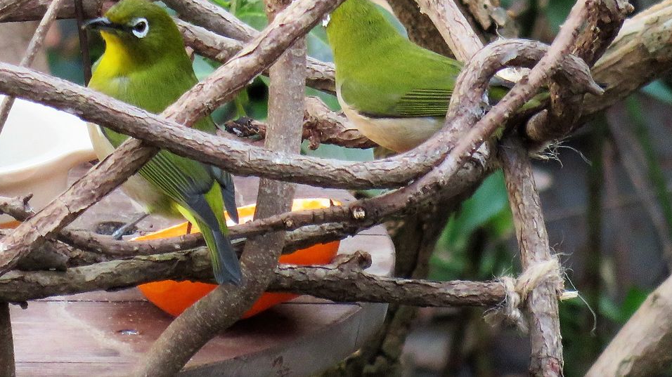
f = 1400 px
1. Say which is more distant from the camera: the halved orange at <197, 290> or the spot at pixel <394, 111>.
The spot at pixel <394, 111>
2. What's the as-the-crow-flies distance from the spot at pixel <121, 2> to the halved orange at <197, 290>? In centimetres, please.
Approximately 15.6 cm
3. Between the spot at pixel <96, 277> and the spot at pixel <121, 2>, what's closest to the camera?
The spot at pixel <96, 277>
